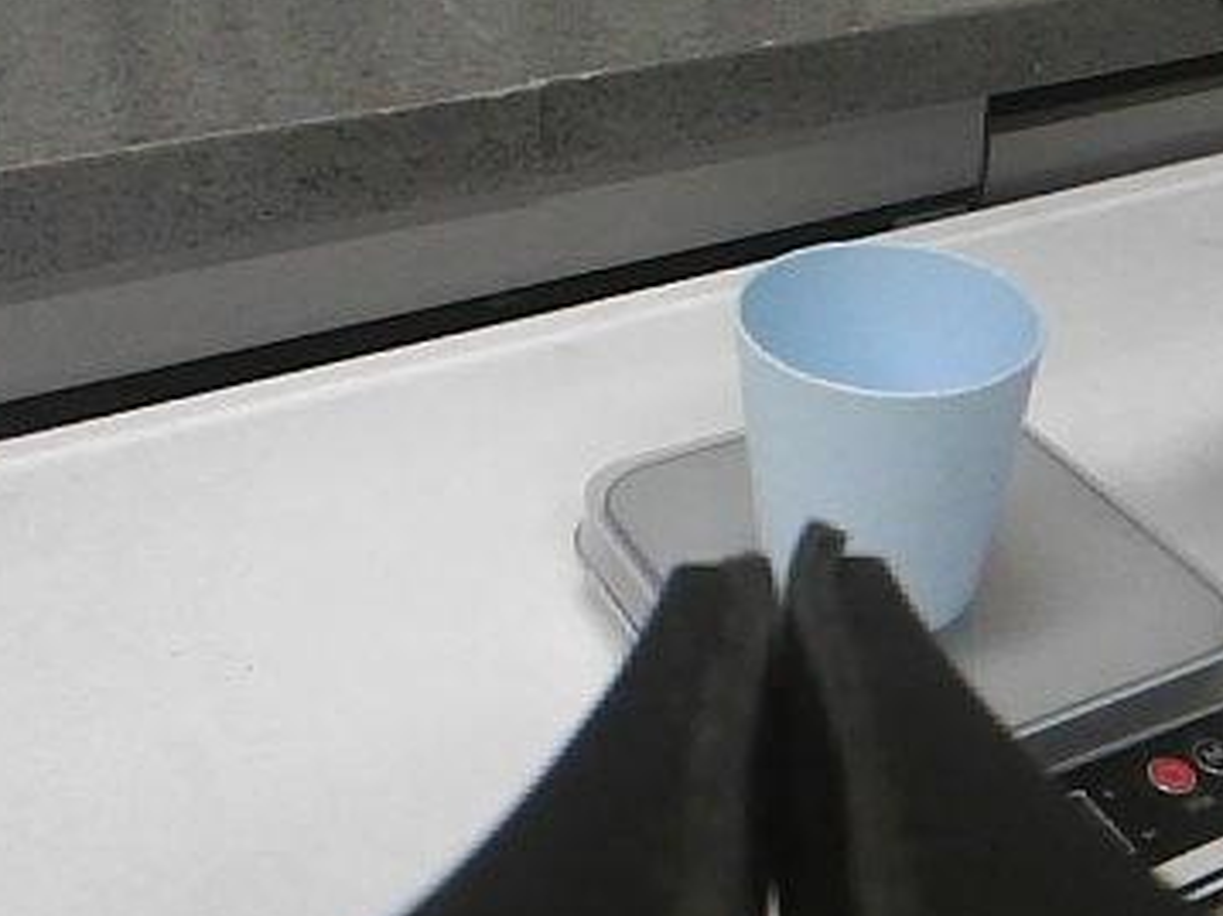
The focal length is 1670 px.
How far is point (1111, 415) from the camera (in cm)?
59.6
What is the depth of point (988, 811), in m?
0.08
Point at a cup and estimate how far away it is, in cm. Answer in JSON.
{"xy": [889, 357], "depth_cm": 44.9}
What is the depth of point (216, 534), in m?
0.52
